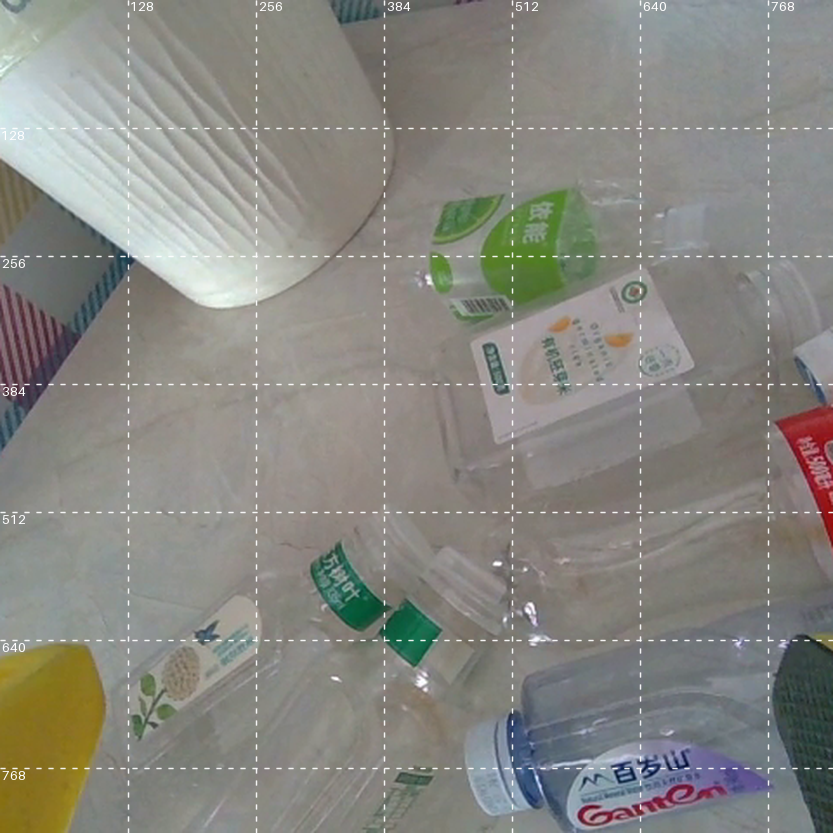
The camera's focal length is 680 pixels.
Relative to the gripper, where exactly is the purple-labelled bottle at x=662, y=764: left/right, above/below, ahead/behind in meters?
0.071 to the right, then 0.116 down, then 0.073 forward

